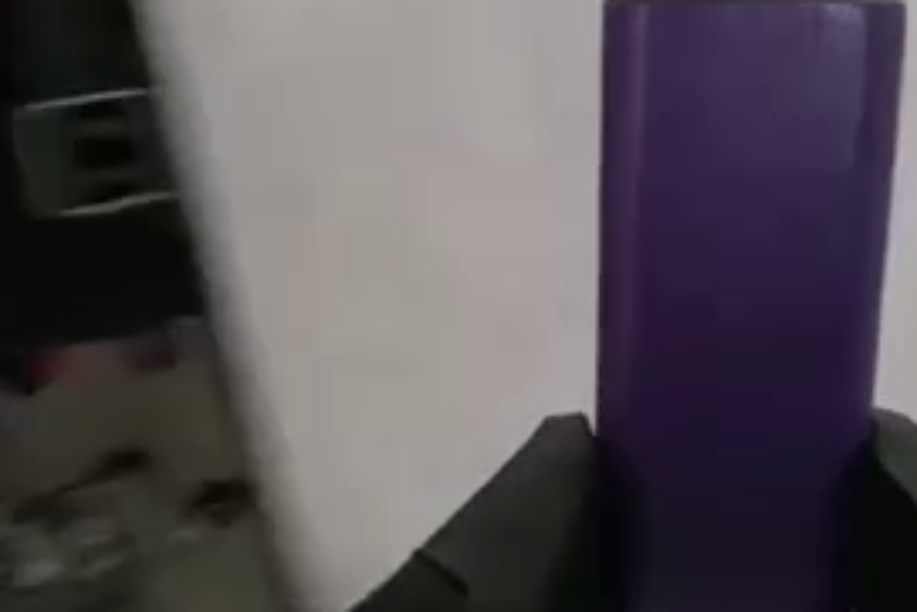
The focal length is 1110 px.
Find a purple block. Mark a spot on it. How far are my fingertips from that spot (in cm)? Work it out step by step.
Where the fingertips would meet: at (717, 479), depth ≈ 10.9 cm
Purple block: at (749, 82), depth ≈ 8.5 cm
Forward = object depth − fingertip depth = 8.5 − 10.9 = -2.4 cm
Right of the fingertips ≈ 0.0 cm
Down from the fingertips ≈ -3.5 cm
Distance = √(forward² + right² + down²) = √((-2.4)² + 0.0² + (-3.5)²) = 4.2 cm
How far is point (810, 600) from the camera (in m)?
0.096
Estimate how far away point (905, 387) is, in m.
0.245
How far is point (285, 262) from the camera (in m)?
0.418
